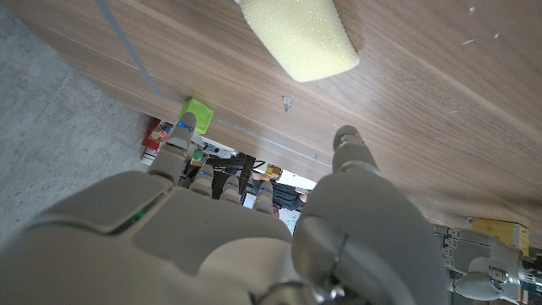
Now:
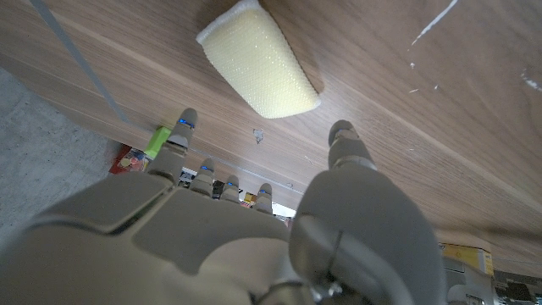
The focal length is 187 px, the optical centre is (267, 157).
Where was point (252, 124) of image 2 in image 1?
[282, 91]
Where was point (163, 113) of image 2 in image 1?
[193, 83]
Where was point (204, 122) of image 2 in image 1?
[233, 91]
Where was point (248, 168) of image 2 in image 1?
[272, 138]
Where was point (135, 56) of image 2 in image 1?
[171, 23]
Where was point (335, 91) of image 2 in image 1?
[376, 47]
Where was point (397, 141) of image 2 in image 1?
[439, 103]
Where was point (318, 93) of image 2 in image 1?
[357, 51]
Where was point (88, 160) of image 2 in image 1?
[123, 133]
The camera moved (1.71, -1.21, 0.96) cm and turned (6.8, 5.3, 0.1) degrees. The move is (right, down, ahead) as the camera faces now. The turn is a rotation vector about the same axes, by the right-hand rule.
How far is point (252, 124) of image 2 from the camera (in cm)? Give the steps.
Same point in image 1: (282, 91)
Lens distortion: small
Corrected for the turn = (282, 91) rotated by (-6.8, -5.3, -0.1) degrees = (264, 115)
Shift in x = 264 - 252 = 12 px
Pixels from centre = 264 - 267 = -3 px
Depth = (focal length * move right - pixels from centre * move ahead) / shift = (187 * 1.71 - (-3) * 0.96) / 12 = (319.77 - (-2.88)) / 12 = 322.65 / 12 = 26.9 cm
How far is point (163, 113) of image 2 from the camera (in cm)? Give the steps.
Same point in image 1: (193, 83)
Lens distortion: small, but non-square pixels can throw off triangulation
Estimated depth ≈ 33.7 cm
